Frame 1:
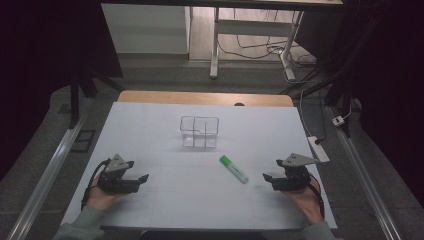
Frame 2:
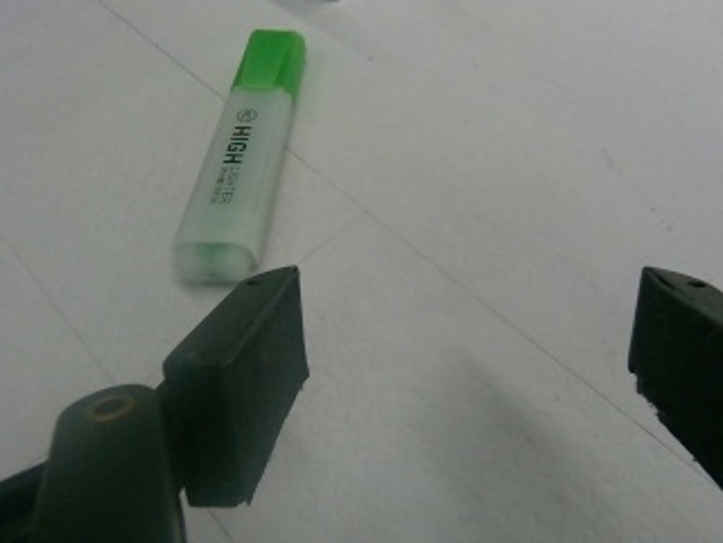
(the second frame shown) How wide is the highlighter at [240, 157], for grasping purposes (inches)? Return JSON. {"result_in": 1.0}
